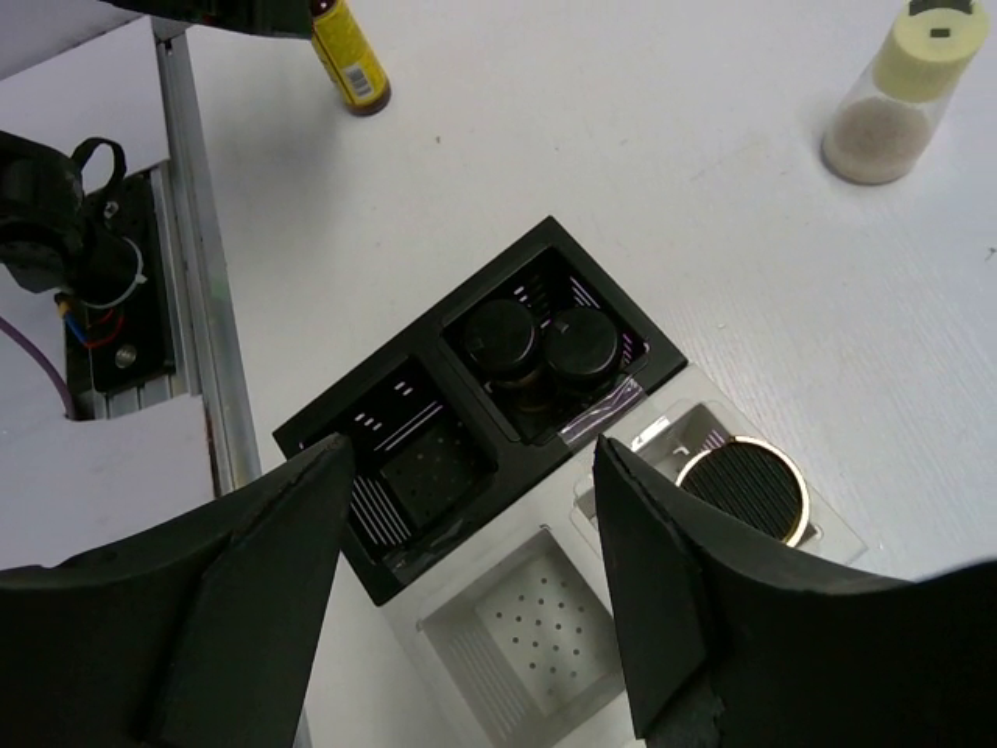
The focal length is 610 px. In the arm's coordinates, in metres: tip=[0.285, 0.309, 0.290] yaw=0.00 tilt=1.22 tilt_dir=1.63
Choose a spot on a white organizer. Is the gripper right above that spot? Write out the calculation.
White organizer: at (496, 669)
Spot straight below the gripper: (540, 517)
Error right in the picture ≈ -0.034 m
Error up in the picture ≈ -0.073 m
Picture right, in the arm's axes = (cos(yaw), sin(yaw)) = (cos(0.00), sin(0.00)) = (1.000, 0.000)
Picture up, in the arm's axes = (-sin(yaw), cos(yaw)) = (0.000, 1.000)
Move = error right · picture right + error up · picture up = -0.034 · (1.000, 0.000) + (-0.073) · (0.000, 1.000) = (-0.034, -0.073) m
Goal = tip + move = (0.285, 0.309) + (-0.034, -0.073) = (0.251, 0.236) m
Length of the move = √((-0.034)² + (-0.073)²) = 0.081 m
Lined up (within 0.02 m)? 0.081 ≥ 0.02, so no
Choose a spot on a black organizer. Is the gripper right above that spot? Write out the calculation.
Black organizer: at (447, 452)
Spot straight below the gripper: (540, 517)
Error right in the picture ≈ -0.073 m
Error up in the picture ≈ 0.055 m
Picture right, in the arm's axes = (cos(yaw), sin(yaw)) = (cos(0.00), sin(0.00)) = (1.000, 0.000)
Picture up, in the arm's axes = (-sin(yaw), cos(yaw)) = (0.000, 1.000)
Move = error right · picture right + error up · picture up = -0.073 · (1.000, 0.000) + 0.055 · (0.000, 1.000) = (-0.073, 0.055) m
Goal = tip + move = (0.285, 0.309) + (-0.073, 0.055) = (0.212, 0.364) m
Length of the move = √((-0.073)² + 0.055²) = 0.091 m
Lined up (within 0.02 m)? 0.091 ≥ 0.02, so no
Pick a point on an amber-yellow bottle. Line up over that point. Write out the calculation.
Amber-yellow bottle: at (351, 63)
Spot straight below the gripper: (540, 517)
Error right in the picture ≈ -0.151 m
Error up in the picture ≈ 0.363 m
Picture right, in the arm's axes = (cos(yaw), sin(yaw)) = (cos(0.00), sin(0.00)) = (1.000, 0.000)
Picture up, in the arm's axes = (-sin(yaw), cos(yaw)) = (0.000, 1.000)
Move = error right · picture right + error up · picture up = -0.151 · (1.000, 0.000) + 0.363 · (0.000, 1.000) = (-0.151, 0.363) m
Goal = tip + move = (0.285, 0.309) + (-0.151, 0.363) = (0.134, 0.672) m
Length of the move = √((-0.151)² + 0.363²) = 0.393 m
Lined up to begin with (within 0.02 m)? 0.393 ≥ 0.02, so no
